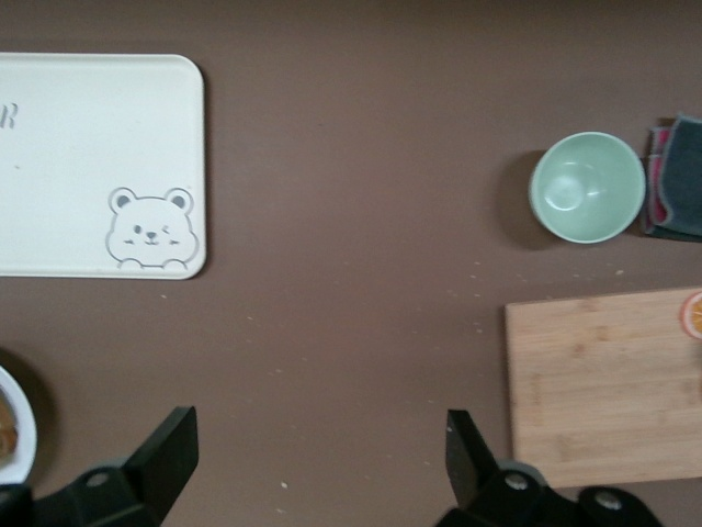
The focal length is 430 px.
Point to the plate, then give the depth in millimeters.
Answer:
(17, 440), 530 millimeters

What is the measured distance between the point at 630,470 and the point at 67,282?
29.39 inches

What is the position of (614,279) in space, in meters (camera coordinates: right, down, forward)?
(0.320, 0.017, 0.517)

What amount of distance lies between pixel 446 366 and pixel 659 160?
34.8cm

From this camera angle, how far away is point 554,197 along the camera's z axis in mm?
496

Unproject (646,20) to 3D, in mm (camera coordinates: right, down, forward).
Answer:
(343, -287, 493)

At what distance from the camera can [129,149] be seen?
51.6cm

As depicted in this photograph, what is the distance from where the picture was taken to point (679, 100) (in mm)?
498

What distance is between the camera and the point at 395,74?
505 mm

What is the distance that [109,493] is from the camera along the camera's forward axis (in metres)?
0.100

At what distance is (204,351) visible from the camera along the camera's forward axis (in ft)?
1.768

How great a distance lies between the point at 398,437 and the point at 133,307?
37.6 centimetres

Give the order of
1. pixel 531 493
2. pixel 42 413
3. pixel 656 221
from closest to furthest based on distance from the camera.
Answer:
pixel 531 493 → pixel 656 221 → pixel 42 413

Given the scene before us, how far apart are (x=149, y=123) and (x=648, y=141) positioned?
60.1 centimetres

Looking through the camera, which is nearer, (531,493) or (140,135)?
(531,493)

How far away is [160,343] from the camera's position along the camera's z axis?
539 millimetres

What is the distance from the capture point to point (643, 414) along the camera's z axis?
1.695 ft
